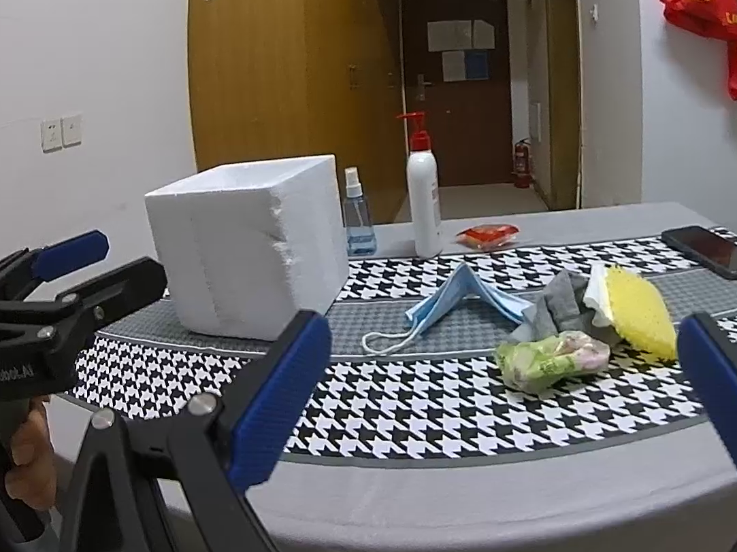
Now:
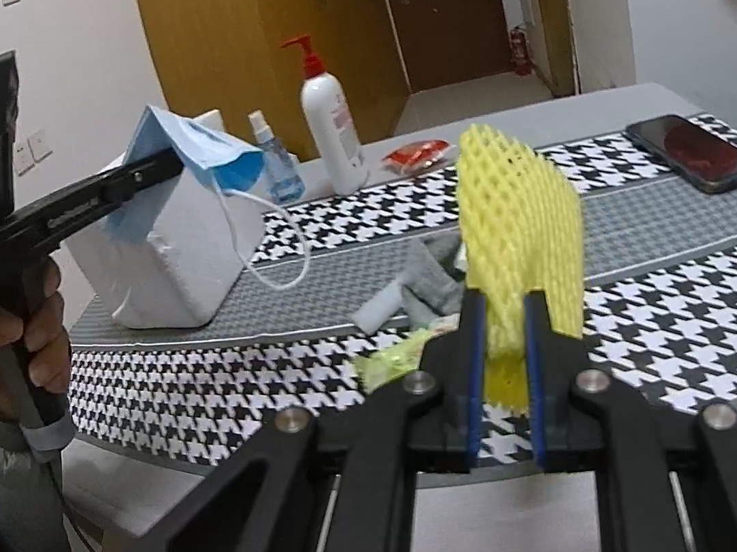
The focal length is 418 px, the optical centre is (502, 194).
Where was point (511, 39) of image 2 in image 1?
[515, 151]
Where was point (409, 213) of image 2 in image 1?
[494, 278]
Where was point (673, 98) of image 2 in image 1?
[693, 214]
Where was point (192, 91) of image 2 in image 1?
[226, 135]
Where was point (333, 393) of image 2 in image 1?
[469, 397]
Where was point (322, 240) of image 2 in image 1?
[415, 289]
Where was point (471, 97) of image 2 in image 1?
[470, 202]
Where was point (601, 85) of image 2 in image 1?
[603, 205]
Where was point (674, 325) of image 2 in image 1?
hidden
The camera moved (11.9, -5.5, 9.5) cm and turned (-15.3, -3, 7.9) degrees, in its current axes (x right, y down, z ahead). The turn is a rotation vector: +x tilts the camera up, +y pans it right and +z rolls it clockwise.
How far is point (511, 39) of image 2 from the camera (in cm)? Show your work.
In image 1: (515, 151)
Lens distortion: too large to triangulate
Depth ≈ 373.0 cm
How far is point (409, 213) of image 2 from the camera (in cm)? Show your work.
In image 1: (494, 278)
Lens distortion: small
With the camera's turn undone = (494, 278) rotated by (15.3, 3, -7.9) degrees = (520, 164)
Disparity in x = 520 - 409 = 111 px
Pixels from centre = 520 - 502 = 18 px
Depth = (focal length * move right - pixels from centre * move ahead) / disparity = (418 * 11.9 - 18 * 9.5) / 111 = (4974.2 - 171) / 111 = 4803.2 / 111 = 43.3 cm
